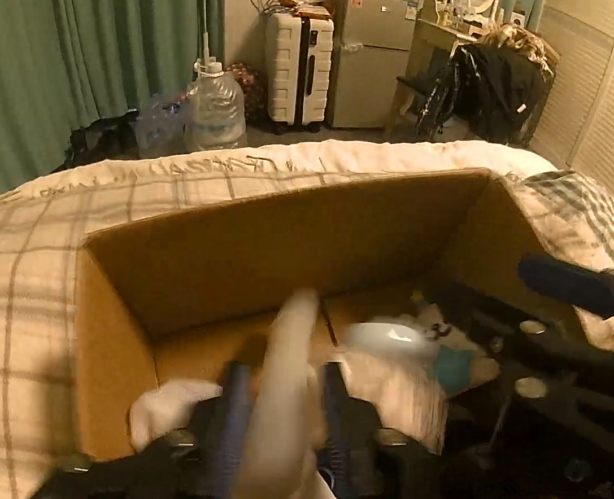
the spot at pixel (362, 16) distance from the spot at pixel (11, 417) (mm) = 1841
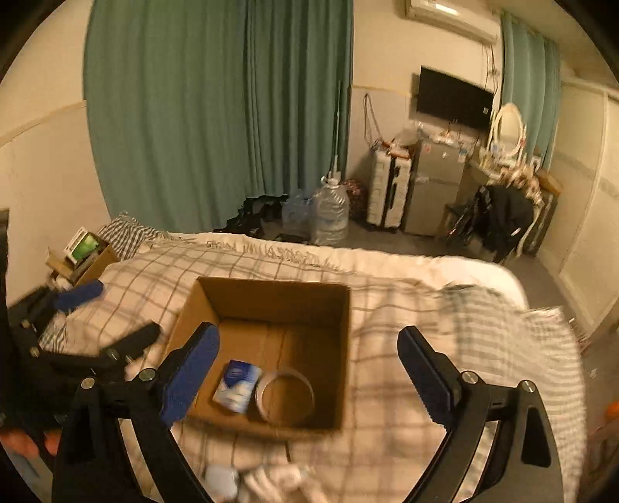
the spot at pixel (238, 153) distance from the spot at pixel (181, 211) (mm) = 889
